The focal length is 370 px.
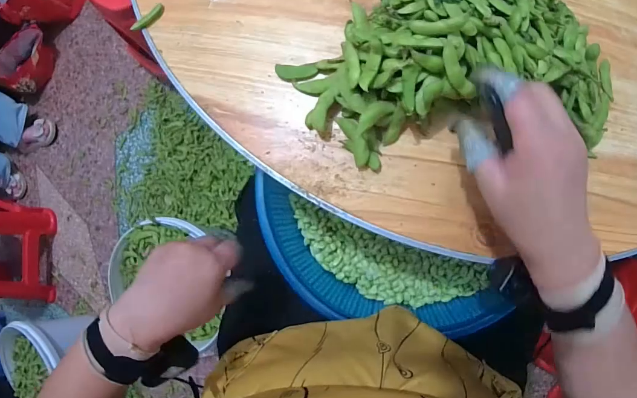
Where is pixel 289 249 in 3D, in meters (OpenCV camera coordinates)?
(-0.039, 0.067, 0.491)

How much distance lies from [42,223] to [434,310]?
55.97 inches

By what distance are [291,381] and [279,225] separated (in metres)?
0.220

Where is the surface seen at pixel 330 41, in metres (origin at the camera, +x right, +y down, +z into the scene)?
(0.011, -0.146, 0.325)

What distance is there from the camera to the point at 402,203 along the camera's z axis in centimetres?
30.9

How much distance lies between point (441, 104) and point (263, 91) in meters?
0.162

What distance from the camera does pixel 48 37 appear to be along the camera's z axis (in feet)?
4.228

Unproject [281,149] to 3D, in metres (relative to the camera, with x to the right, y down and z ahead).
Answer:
(-0.033, -0.043, 0.326)

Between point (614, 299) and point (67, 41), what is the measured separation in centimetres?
190.6

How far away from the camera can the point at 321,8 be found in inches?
12.89

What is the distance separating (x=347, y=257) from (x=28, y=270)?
1.372m

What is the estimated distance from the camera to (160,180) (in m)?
1.178

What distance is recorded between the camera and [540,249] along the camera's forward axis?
20.2cm

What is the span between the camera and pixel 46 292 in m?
1.207

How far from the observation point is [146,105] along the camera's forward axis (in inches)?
47.43

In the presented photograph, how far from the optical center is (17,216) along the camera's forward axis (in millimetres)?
1089

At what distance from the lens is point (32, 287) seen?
1.169 m
